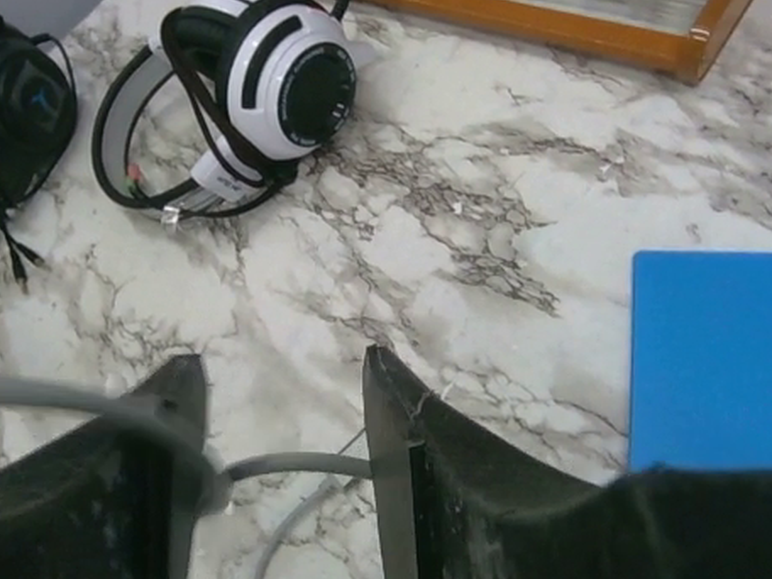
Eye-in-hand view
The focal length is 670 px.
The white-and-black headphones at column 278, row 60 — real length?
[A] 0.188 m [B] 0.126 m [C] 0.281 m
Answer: A
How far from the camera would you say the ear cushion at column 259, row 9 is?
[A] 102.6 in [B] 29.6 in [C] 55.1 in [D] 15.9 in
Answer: D
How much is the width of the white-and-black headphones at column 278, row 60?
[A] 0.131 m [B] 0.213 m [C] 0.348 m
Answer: A
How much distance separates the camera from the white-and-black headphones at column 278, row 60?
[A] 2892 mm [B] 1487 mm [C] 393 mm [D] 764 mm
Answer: C
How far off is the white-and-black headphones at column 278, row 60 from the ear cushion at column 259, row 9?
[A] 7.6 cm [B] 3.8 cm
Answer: B
